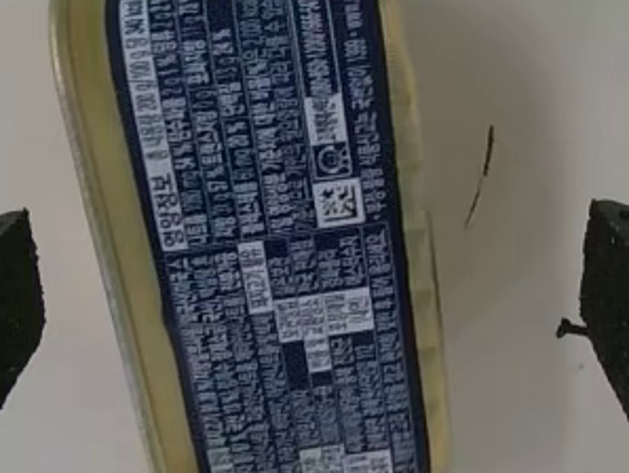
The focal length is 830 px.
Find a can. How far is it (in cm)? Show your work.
Position in the image: (279, 231)
Edges: (99, 256), (421, 197)
Size in pixels = √((421 − 99)² + (256 − 197)²) = 327 px
Actual size ≈ 5.0 cm
Distance from the camera = focal length × actual size ÷ size in pixels = 830 × 5.0 ÷ 327 = 12.7 cm
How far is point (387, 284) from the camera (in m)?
0.131
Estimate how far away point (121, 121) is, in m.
0.121
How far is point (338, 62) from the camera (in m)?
0.121
